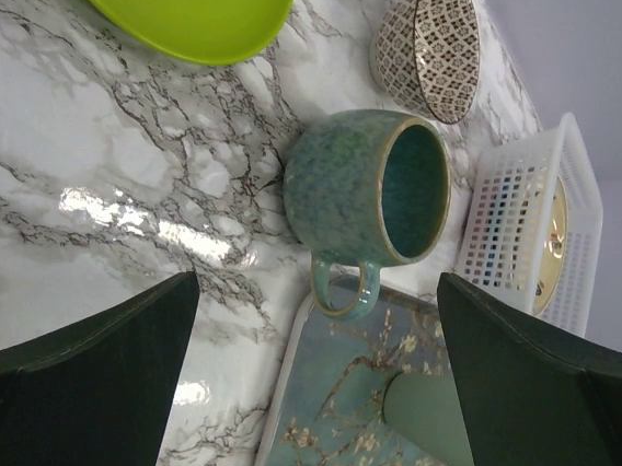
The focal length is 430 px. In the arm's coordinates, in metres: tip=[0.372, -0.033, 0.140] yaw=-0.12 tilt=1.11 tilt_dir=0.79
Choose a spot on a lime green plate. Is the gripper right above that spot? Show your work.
Lime green plate: pixel (206, 12)
Going straight down, the gripper lands at: (144, 251)
Gap right in the picture ≈ 0.036 m
Gap up in the picture ≈ 0.130 m
Picture right, in the arm's axes = (cos(yaw), sin(yaw)) = (cos(-0.12), sin(-0.12)) = (0.993, -0.120)
Picture up, in the arm's axes = (-sin(yaw), cos(yaw)) = (0.120, 0.993)
Move = gap right * picture right + gap up * picture up = 0.036 * (0.993, -0.120) + 0.130 * (0.120, 0.993) = (0.051, 0.125) m
Target = tip + move = (0.372, -0.033) + (0.051, 0.125) = (0.423, 0.092) m
Length of the move = sqrt(0.051^2 + 0.125^2) = 0.135 m
Lined up (within 0.02 m)? 0.135 >= 0.02, so no
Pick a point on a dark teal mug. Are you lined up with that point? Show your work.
Dark teal mug: pixel (367, 184)
Going straight down, the gripper lands at: (144, 251)
Gap right in the picture ≈ 0.088 m
Gap up in the picture ≈ 0.035 m
Picture right, in the arm's axes = (cos(yaw), sin(yaw)) = (cos(-0.12), sin(-0.12)) = (0.993, -0.120)
Picture up, in the arm's axes = (-sin(yaw), cos(yaw)) = (0.120, 0.993)
Move = gap right * picture right + gap up * picture up = 0.088 * (0.993, -0.120) + 0.035 * (0.120, 0.993) = (0.092, 0.024) m
Target = tip + move = (0.372, -0.033) + (0.092, 0.024) = (0.464, -0.009) m
Length of the move = sqrt(0.092^2 + 0.024^2) = 0.095 m
Lined up (within 0.02 m)? 0.095 >= 0.02, so no
